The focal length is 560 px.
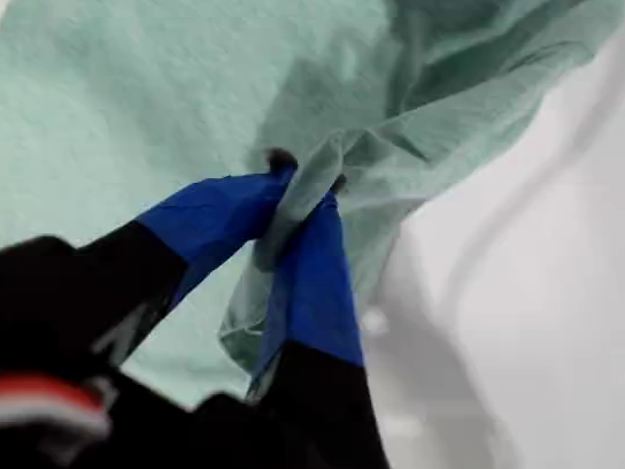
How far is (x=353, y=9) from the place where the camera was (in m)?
0.207

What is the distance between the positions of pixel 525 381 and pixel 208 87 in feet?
0.582

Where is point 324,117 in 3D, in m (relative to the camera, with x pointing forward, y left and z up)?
(0.218, -0.005, 0.046)

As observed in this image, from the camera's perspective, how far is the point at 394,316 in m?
0.244

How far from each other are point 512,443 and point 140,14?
0.240 meters

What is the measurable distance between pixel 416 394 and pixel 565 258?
0.286ft

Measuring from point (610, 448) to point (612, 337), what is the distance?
4.8 centimetres

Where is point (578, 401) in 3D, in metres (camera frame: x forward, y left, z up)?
(0.227, -0.104, -0.065)

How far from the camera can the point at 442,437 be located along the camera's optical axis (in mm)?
253

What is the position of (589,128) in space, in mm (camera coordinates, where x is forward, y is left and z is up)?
(197, -95, 37)

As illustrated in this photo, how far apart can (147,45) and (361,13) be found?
0.311ft

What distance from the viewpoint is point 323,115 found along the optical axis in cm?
21.8

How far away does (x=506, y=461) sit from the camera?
0.245 meters

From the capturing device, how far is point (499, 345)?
0.759ft

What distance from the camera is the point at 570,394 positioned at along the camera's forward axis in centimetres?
22.8

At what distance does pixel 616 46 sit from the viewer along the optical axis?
0.187 meters

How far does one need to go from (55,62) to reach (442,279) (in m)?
0.201

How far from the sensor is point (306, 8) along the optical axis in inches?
8.45
